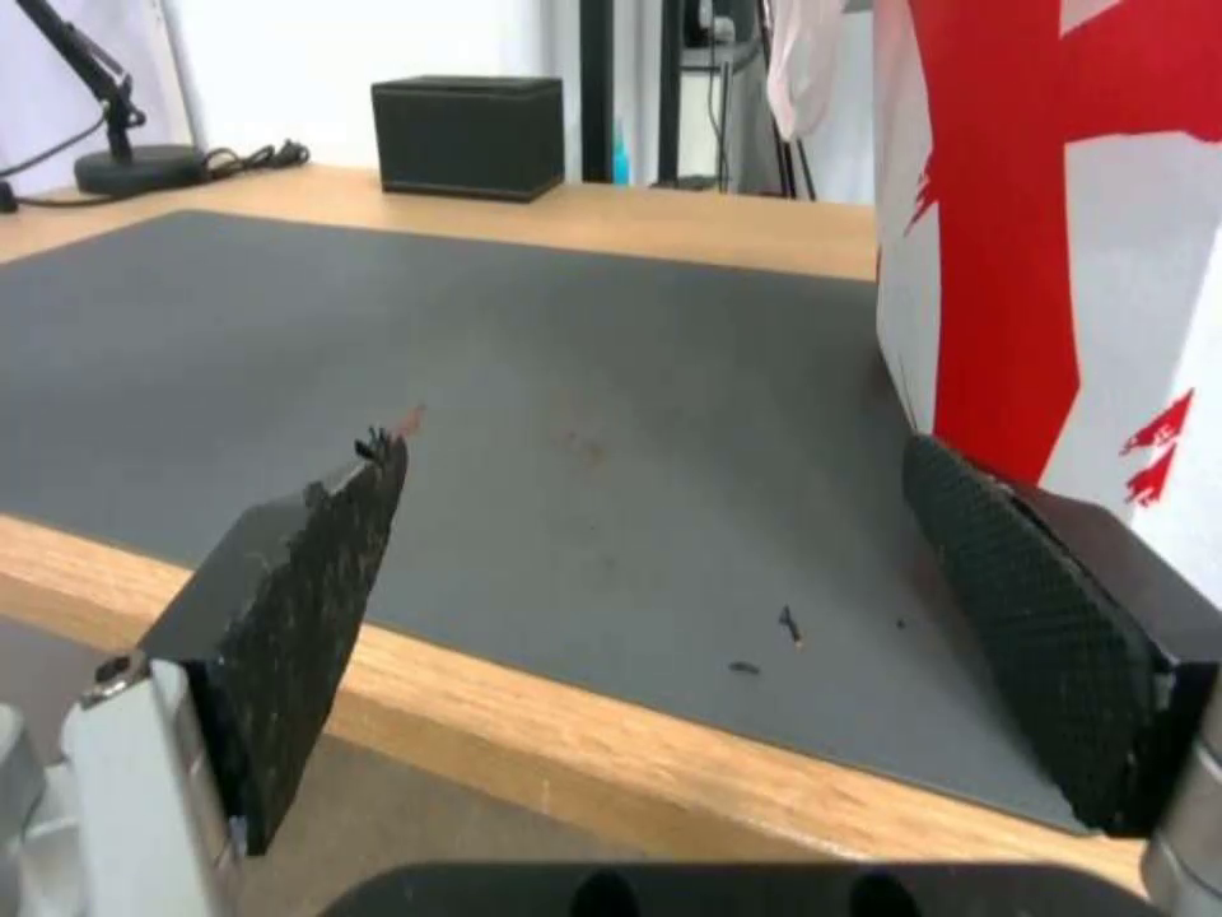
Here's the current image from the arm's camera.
The overall length of the black rectangular box works out to 22.6 cm.
